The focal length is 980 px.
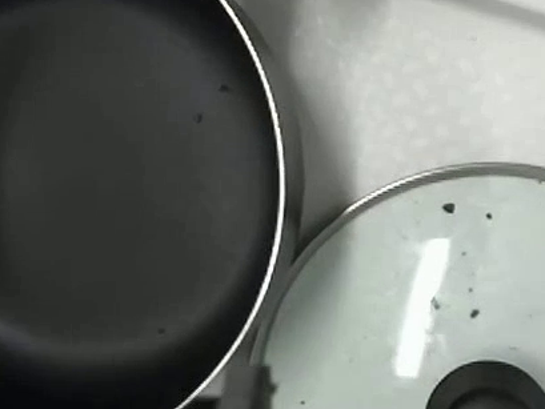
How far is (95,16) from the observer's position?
1.679 feet

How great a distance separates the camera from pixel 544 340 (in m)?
0.47

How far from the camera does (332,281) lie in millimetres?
498

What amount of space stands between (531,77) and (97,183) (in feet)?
0.74

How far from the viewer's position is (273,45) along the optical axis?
19.53 inches

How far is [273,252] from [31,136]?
0.17m

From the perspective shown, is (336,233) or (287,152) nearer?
(287,152)

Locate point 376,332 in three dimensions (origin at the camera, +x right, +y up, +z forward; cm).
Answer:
(5.3, -6.5, 49.3)

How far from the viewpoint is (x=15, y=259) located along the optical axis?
1.749 ft

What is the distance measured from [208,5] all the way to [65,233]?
0.485 ft

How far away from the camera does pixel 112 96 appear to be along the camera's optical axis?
516 millimetres

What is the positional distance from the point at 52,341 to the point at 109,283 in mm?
46

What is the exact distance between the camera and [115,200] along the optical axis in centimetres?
52.0

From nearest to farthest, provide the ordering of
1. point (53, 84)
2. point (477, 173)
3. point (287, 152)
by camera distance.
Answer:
point (287, 152), point (477, 173), point (53, 84)

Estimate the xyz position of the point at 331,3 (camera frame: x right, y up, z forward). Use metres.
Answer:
(0.029, 0.098, 0.488)

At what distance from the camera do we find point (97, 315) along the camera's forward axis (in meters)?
0.53

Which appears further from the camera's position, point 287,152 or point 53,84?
point 53,84

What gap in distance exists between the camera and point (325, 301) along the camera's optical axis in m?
0.50

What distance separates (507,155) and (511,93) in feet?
0.10

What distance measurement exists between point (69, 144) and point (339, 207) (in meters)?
0.14

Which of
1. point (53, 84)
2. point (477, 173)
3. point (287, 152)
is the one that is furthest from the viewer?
point (53, 84)

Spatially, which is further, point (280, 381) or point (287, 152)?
point (280, 381)

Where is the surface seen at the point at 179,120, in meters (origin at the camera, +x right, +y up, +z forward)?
(-0.047, 0.042, 0.509)
